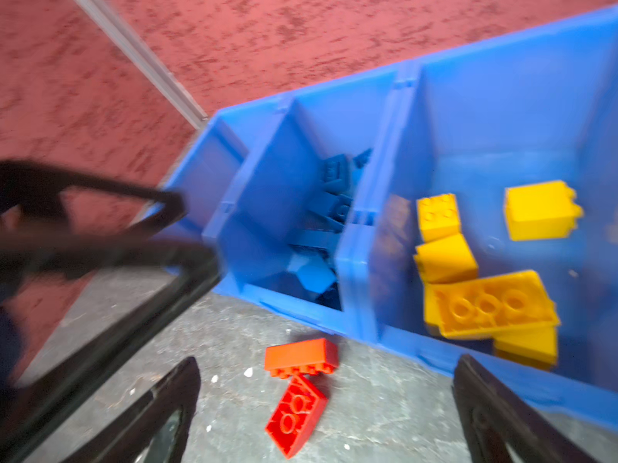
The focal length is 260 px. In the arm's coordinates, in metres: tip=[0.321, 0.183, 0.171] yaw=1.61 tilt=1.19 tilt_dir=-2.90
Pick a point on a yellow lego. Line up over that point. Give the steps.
Yellow lego: at (542, 211)
Where the gripper would land: (413, 415)
Error right in the picture ≈ 0.133 m
Error up in the picture ≈ 0.119 m
Picture right, in the arm's axes = (cos(yaw), sin(yaw)) = (cos(1.61), sin(1.61)) = (-0.039, 0.999)
Picture up, in the arm's axes = (-sin(yaw), cos(yaw)) = (-0.999, -0.039)
Move = error right · picture right + error up · picture up = 0.133 · (-0.039, 0.999) + 0.119 · (-0.999, -0.039) = (-0.124, 0.128) m
Target = tip + move = (0.321, 0.183) + (-0.124, 0.128) = (0.197, 0.311) m
Length of the move = √((-0.124)² + 0.128²) = 0.178 m
Lined up before the move (within 0.02 m)? 0.178 ≥ 0.02, so no
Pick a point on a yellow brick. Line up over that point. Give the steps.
Yellow brick: at (444, 257)
Where the gripper would land: (413, 415)
Error right in the picture ≈ 0.054 m
Error up in the picture ≈ 0.099 m
Picture right, in the arm's axes = (cos(yaw), sin(yaw)) = (cos(1.61), sin(1.61)) = (-0.039, 0.999)
Picture up, in the arm's axes = (-sin(yaw), cos(yaw)) = (-0.999, -0.039)
Move = error right · picture right + error up · picture up = 0.054 · (-0.039, 0.999) + 0.099 · (-0.999, -0.039) = (-0.101, 0.050) m
Target = tip + move = (0.321, 0.183) + (-0.101, 0.050) = (0.220, 0.233) m
Length of the move = √((-0.101)² + 0.050²) = 0.113 m
Lined up before the move (within 0.02 m)? 0.113 ≥ 0.02, so no
